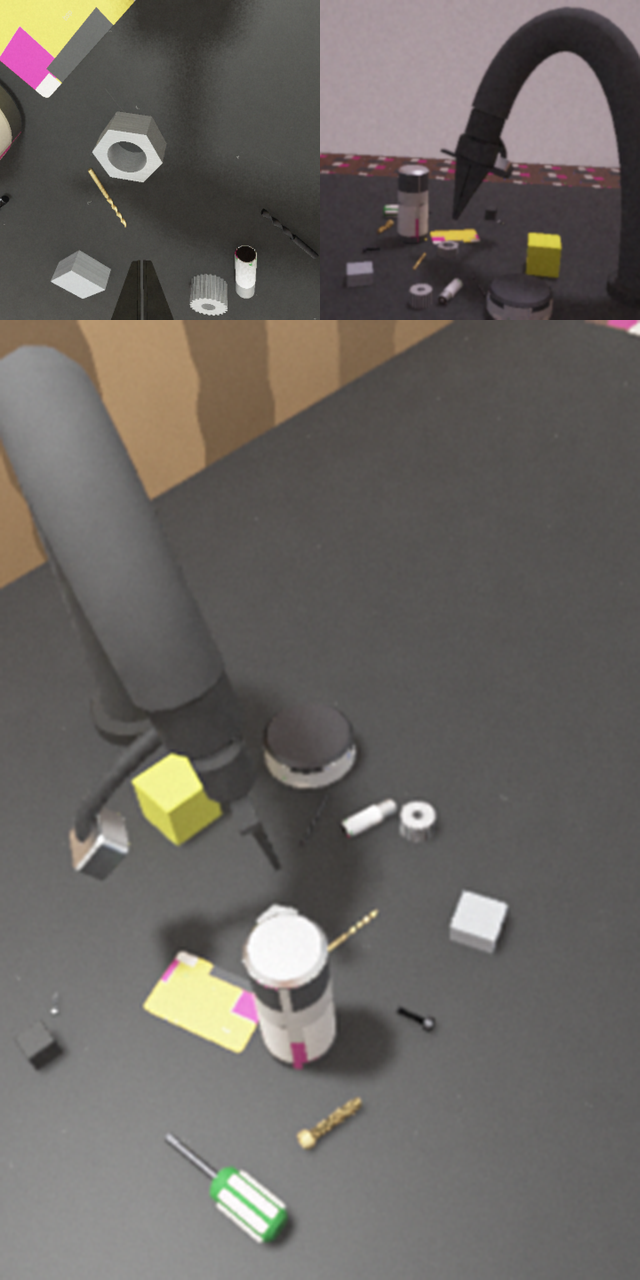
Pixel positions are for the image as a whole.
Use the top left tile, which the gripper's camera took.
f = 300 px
Which way is the drill bit at column 106, row 194 from the gripper, left or right?
Left
Which way is the gear from the gripper, left or right?
Right
Which way is the battery from the gripper, left or right?
Right
